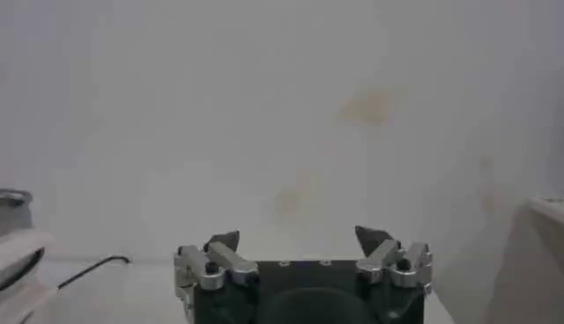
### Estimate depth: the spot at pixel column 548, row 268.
0.550m

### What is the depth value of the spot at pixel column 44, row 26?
0.539m

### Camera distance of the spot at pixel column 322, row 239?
0.581m

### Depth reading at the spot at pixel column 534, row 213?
0.532m

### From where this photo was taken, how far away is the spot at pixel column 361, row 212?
0.563m

